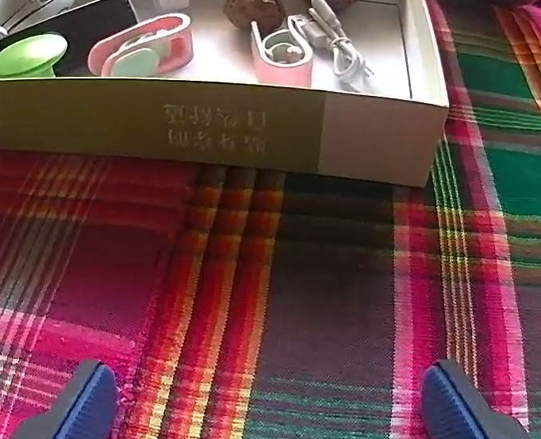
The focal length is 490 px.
Calculate the distance from the pink-green plaid tablecloth at (348, 305) to point (484, 353). Give it in cm.
4.1 cm
what is distance of point (320, 152) to the camera
Give it in cm.
15.4 cm
The pink-green plaid tablecloth at (348, 305) is how far from the camera? Give it in cm.
13.3 cm
As seen in the photo, which lies farther from the camera: point (484, 353) or point (420, 165)?
Point (420, 165)
